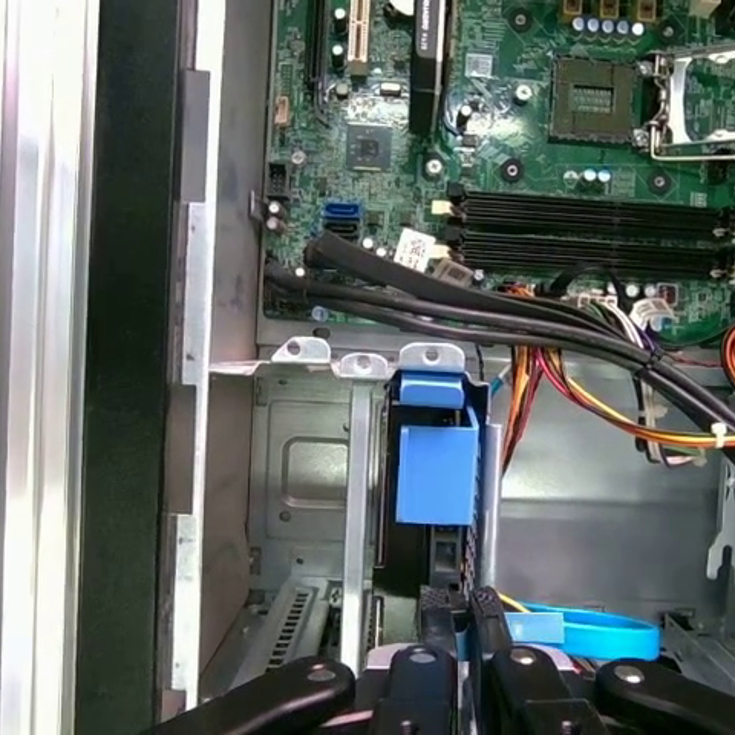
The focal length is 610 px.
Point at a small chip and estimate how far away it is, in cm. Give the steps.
Pixel: (368, 141)
Opposite edges: (346, 147), (391, 147)
Size in pixels = 391 − 346 = 45 px
Real size ≈ 2.2 cm
Depth = focal length × real size / size in pixels = 610 × 2.2 / 45 = 29.8 cm
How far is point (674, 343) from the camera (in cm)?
30.3
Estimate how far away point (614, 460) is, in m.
0.325
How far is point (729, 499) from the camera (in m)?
0.266
